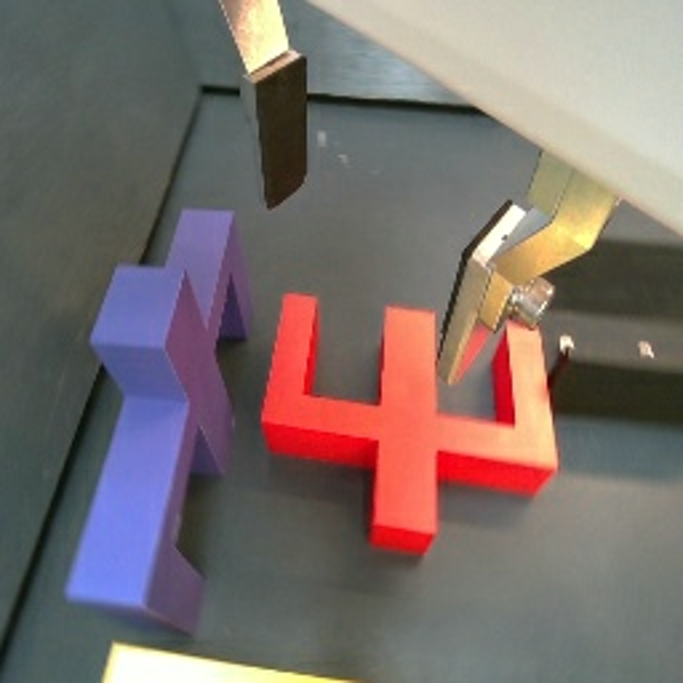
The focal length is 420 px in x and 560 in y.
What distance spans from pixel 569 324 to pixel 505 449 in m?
0.108

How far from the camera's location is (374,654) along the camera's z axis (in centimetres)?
20.4

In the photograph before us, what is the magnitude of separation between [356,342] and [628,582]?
7.10 inches

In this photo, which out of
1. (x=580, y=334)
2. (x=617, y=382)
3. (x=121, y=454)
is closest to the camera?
(x=121, y=454)

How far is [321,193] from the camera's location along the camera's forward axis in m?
0.345

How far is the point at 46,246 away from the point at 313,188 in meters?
0.192

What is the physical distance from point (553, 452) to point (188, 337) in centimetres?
18.7

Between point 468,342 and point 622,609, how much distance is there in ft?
0.556

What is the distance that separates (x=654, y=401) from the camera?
0.236 meters

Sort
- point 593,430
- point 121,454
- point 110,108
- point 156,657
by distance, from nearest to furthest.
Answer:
point 156,657 → point 121,454 → point 593,430 → point 110,108

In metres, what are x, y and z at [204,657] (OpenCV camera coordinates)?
(-0.063, 0.115, 0.203)

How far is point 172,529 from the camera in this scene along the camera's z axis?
0.566 ft

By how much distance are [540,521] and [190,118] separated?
1.221ft

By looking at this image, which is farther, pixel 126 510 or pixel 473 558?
pixel 473 558

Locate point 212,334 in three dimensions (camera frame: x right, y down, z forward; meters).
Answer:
(-0.062, -0.004, 0.212)

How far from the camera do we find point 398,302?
296mm

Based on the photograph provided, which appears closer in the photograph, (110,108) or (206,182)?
(110,108)

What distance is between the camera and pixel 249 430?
0.255 m

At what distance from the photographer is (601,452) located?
248 mm

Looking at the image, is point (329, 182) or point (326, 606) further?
point (329, 182)

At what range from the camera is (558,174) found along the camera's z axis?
92 mm

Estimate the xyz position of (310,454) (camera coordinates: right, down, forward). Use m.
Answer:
(-0.013, 0.048, 0.243)

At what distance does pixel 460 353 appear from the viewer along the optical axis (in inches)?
5.18
